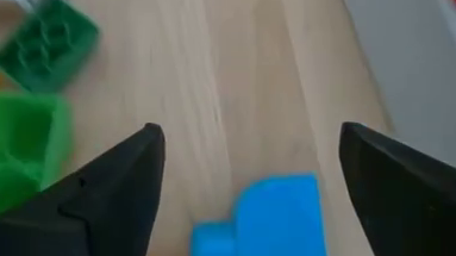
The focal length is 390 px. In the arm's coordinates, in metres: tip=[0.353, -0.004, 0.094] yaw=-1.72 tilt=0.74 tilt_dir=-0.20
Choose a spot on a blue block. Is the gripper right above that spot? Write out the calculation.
Blue block: pixel (263, 223)
Where the gripper would land: (226, 177)
Offset right in the image ≈ 0.013 m
Offset up in the image ≈ -0.022 m
Image right, in the arm's axes = (cos(yaw), sin(yaw)) = (cos(-1.72), sin(-1.72)) = (-0.149, -0.989)
Image up, in the arm's axes = (-sin(yaw), cos(yaw)) = (0.989, -0.149)
Move = offset right × image right + offset up × image up = 0.013 × (-0.149, -0.989) + (-0.022) × (0.989, -0.149) = (-0.024, -0.010) m
Goal = tip + move = (0.353, -0.004) + (-0.024, -0.010) = (0.329, -0.014) m
Length of the move = √((-0.024)² + (-0.010)²) = 0.026 m
Lined up (within 0.02 m)? 0.026 ≥ 0.02, so no
